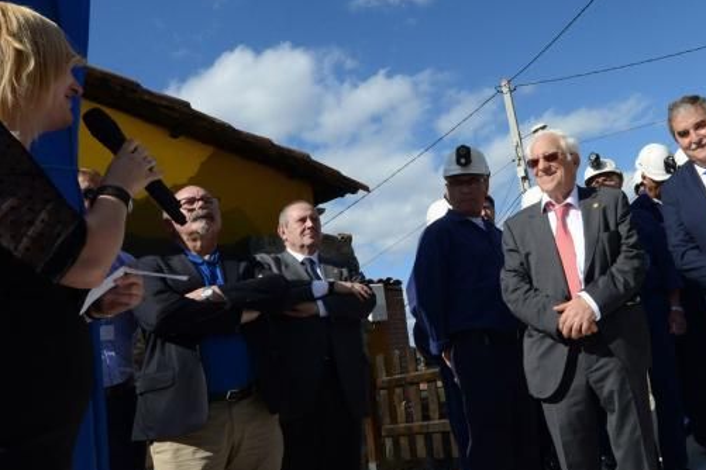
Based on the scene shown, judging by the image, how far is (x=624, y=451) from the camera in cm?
302

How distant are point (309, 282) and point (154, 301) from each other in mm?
730

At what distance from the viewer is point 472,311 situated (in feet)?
12.1

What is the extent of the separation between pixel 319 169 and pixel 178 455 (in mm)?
6449

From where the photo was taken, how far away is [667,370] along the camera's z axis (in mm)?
4598

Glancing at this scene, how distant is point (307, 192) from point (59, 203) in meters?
8.13

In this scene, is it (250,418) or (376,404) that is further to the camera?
(376,404)

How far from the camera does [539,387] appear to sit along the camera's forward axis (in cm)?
325

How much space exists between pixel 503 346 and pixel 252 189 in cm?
555

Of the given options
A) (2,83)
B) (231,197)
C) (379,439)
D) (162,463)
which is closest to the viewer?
(2,83)

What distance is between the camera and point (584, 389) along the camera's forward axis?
123 inches

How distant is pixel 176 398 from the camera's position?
3.01 meters

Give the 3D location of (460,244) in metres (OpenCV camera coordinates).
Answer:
(0.58, 0.05, 3.87)

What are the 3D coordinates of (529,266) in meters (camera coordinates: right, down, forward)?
(0.84, 0.15, 3.43)

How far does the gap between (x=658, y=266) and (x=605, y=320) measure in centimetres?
203

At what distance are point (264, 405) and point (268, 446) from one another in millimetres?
174

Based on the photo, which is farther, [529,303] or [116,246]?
[529,303]

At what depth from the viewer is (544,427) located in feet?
15.9

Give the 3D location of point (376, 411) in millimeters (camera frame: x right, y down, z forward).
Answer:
(256, 1719, 7204)

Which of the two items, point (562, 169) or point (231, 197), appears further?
point (231, 197)

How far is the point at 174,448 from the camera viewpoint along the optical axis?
3.07 meters

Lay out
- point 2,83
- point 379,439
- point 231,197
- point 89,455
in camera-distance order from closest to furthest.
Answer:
point 2,83 → point 89,455 → point 379,439 → point 231,197

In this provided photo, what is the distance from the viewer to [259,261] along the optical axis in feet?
12.2
